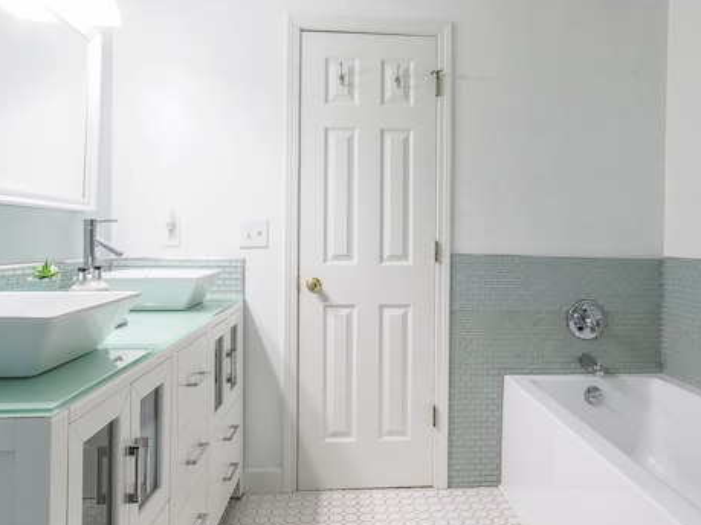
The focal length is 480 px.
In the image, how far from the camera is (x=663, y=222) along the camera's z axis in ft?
7.03

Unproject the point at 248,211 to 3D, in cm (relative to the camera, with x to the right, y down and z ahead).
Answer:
(-44, -23, 212)

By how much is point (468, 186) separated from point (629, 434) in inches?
51.5

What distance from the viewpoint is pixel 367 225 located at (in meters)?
2.12

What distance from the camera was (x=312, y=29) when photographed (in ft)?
6.78

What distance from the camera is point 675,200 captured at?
206 centimetres

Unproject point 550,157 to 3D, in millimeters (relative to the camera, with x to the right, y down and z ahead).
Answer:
(921, -482, 2109)

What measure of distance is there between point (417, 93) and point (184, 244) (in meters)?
1.22

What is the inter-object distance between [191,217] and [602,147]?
188 cm

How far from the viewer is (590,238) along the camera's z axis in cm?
214

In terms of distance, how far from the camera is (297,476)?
2186 millimetres

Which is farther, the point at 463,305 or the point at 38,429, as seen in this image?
the point at 463,305

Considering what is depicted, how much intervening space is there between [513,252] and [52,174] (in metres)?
1.82

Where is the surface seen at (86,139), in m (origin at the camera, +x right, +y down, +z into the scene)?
(-1.00, -0.47, 1.88)

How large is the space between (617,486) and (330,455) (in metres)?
1.25

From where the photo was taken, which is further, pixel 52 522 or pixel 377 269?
pixel 377 269

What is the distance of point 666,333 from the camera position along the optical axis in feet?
7.02

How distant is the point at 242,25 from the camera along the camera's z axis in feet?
6.80

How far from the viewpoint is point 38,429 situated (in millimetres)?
739

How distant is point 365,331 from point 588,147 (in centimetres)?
133

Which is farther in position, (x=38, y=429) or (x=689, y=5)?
(x=689, y=5)
